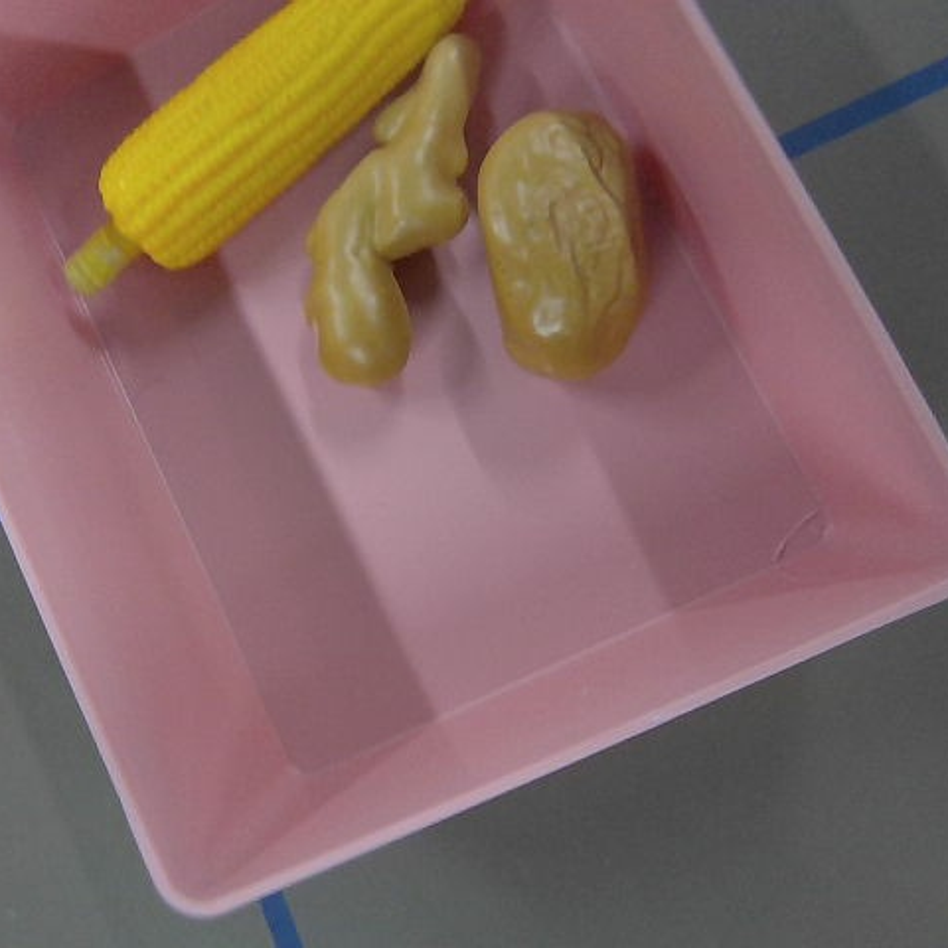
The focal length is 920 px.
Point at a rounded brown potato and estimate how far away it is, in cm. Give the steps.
Location: (561, 208)
Endpoints: (552, 114), (574, 377)
Size in the image = √((574 − 552)² + (377 − 114)²) = 264 px
Real size ≈ 8.7 cm
Depth = focal length × real size / size in the image = 920 × 8.7 / 264 = 30.3 cm
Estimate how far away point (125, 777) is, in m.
0.263
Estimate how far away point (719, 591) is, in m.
0.332
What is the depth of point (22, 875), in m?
0.371
